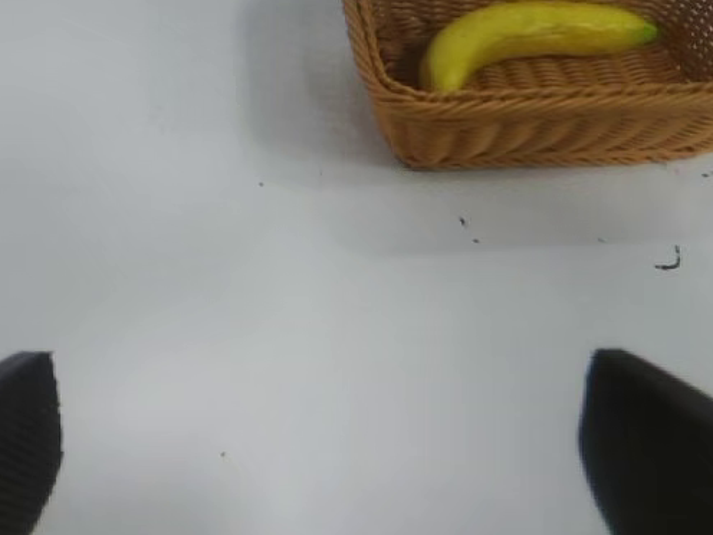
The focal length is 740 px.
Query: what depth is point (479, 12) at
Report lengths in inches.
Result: ~17.9 inches.
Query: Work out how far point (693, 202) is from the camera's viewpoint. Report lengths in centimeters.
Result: ~43.5 centimeters.
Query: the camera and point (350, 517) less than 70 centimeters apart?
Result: Yes.
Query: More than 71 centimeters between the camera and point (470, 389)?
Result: No.
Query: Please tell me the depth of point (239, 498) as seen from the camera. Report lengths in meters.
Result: ~0.316 meters.
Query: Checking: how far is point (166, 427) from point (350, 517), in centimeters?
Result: ~9.0 centimeters.
